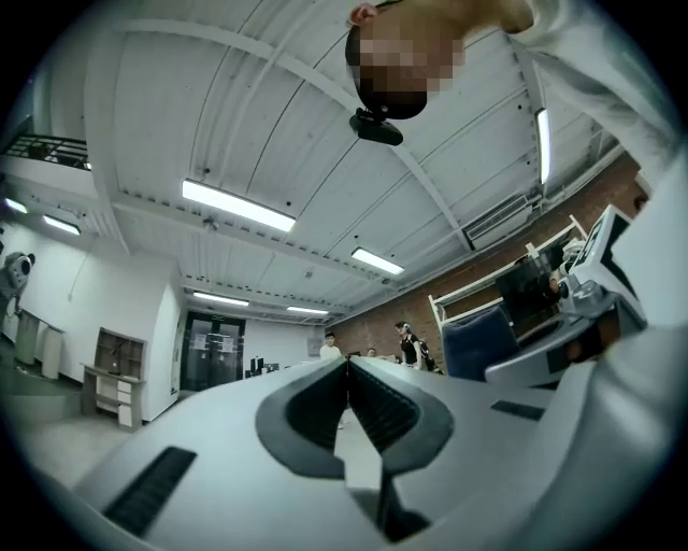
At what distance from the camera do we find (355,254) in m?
2.355

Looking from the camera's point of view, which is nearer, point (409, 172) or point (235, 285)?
point (409, 172)

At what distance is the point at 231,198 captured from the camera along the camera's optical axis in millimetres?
1254

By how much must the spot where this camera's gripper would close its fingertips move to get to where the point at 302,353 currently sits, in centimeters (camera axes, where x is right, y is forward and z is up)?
(-131.8, 455.9, -227.8)

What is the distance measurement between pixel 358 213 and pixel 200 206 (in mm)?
2131

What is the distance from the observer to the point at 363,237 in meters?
2.619

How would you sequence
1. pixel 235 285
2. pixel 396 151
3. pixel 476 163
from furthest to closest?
pixel 235 285 → pixel 476 163 → pixel 396 151

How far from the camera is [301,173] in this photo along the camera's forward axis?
5.155 feet

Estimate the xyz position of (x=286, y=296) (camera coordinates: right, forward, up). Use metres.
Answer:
(-1.587, 4.245, -0.505)

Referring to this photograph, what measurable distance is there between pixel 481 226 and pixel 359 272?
2.486 meters

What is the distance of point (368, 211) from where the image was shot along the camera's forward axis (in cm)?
215.8

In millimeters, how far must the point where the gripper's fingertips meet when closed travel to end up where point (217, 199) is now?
1816

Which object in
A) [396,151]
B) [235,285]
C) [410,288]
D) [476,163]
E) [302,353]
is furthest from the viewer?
[302,353]

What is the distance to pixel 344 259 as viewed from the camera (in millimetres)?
3095

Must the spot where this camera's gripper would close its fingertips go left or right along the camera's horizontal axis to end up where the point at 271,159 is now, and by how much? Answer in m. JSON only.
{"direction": "left", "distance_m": 0.761}

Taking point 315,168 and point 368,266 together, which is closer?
point 315,168

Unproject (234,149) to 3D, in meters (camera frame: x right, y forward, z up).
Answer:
(-1.086, 1.170, 1.270)

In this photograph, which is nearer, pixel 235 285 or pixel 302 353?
pixel 235 285

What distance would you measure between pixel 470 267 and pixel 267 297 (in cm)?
487.4

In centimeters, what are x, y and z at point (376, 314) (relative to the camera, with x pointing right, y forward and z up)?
(93.5, 471.6, -109.8)

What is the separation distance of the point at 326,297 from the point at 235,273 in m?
2.458

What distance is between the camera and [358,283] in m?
4.105

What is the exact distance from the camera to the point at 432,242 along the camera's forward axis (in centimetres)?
293.3

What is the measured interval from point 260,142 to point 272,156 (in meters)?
0.184

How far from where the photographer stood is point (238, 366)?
3.721 m

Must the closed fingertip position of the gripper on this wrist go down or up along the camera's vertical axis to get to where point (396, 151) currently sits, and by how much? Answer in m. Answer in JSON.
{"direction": "up", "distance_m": 1.270}

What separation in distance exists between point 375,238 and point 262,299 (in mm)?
3124
